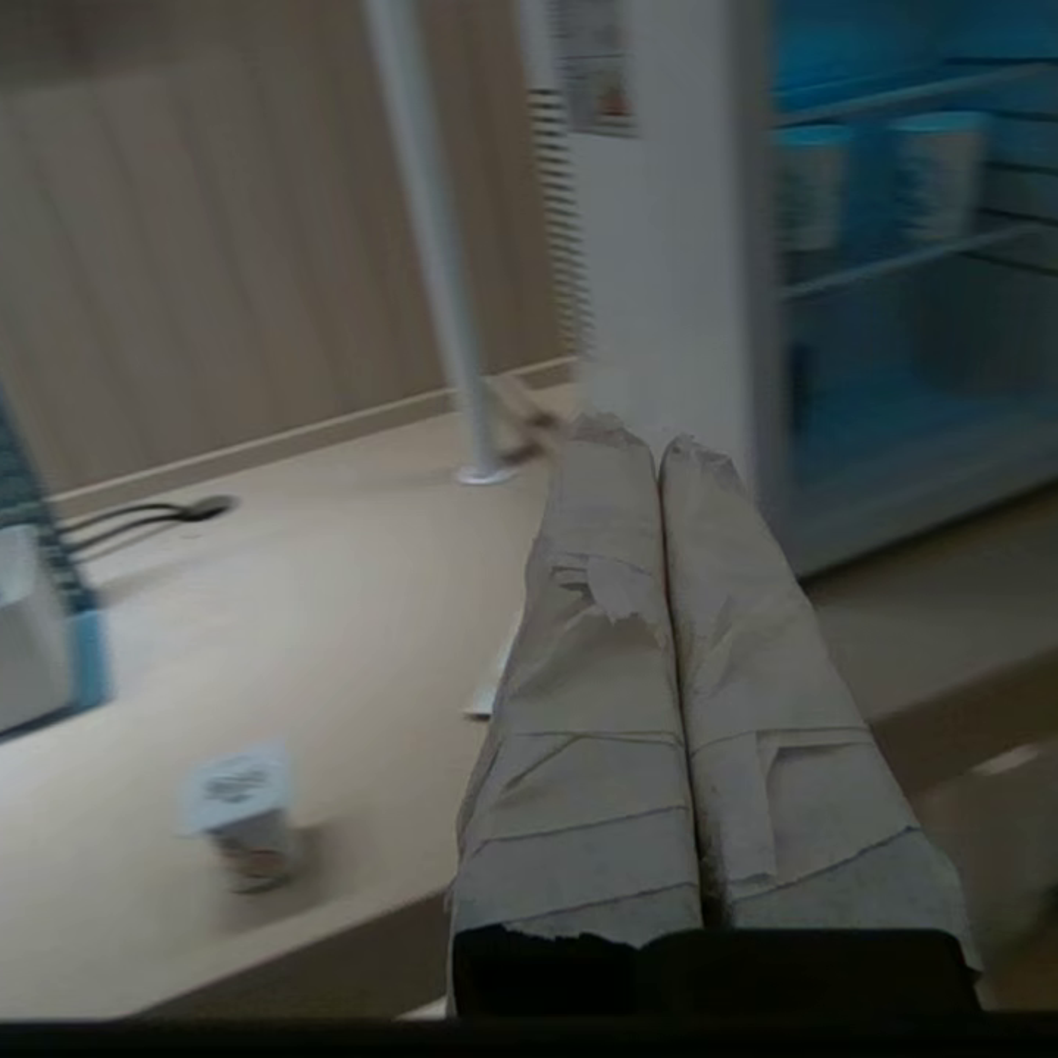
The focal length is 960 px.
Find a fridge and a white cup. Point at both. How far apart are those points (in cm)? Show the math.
Fridge: at (923, 362), depth ≈ 93.3 cm
White cup: at (936, 137), depth ≈ 72.7 cm
Gap across the image ≈ 15.0 cm
Depth gap = 93.3 − 72.7 = 20.6 cm
Distance = √(gap across the image² + depth gap²) = √(15.0² + 20.6²) = 25.5 cm
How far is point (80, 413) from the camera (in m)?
1.016
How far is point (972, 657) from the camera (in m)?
0.642
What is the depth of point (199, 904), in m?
0.549
